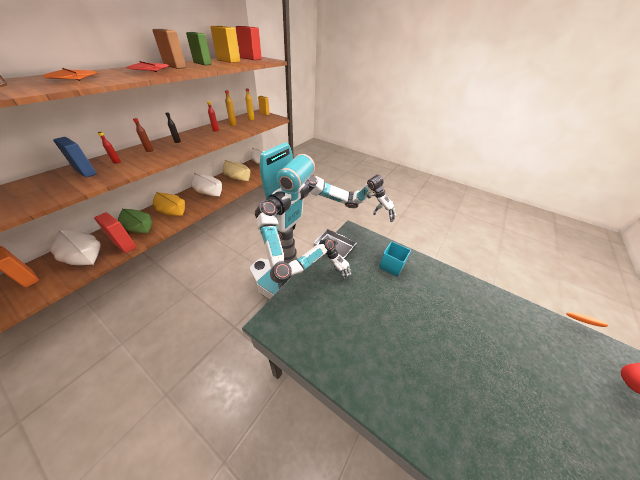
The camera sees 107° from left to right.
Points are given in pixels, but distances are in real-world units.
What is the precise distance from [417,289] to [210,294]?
5.948ft

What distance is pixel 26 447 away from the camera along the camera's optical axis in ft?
4.621

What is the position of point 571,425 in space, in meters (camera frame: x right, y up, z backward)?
(1.024, -0.755, -0.962)

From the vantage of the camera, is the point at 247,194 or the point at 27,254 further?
the point at 247,194

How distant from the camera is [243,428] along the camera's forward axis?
1.521m

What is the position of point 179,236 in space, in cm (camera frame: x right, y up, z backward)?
(-163.5, 4.1, -275.0)

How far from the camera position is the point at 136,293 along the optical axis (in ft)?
7.172

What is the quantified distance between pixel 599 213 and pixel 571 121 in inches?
52.94

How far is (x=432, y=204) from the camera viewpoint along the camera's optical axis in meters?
3.483

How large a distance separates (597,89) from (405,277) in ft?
11.231

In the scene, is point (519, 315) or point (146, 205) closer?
point (519, 315)

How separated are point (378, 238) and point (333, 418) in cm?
125.9

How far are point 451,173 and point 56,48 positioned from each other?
15.280 ft

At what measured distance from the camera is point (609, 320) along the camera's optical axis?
222.2 cm

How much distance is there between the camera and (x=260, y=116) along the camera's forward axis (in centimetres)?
297.2

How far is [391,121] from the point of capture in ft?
13.316

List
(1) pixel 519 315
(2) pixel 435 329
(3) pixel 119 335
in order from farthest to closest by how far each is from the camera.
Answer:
(3) pixel 119 335
(1) pixel 519 315
(2) pixel 435 329

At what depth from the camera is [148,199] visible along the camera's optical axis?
8.207ft

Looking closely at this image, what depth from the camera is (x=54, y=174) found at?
177.8 cm

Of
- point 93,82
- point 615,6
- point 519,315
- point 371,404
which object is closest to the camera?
point 371,404

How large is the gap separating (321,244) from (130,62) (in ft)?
7.344

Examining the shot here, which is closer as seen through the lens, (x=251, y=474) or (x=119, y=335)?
(x=251, y=474)

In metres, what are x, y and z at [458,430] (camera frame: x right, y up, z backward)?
(0.547, -0.752, -0.932)
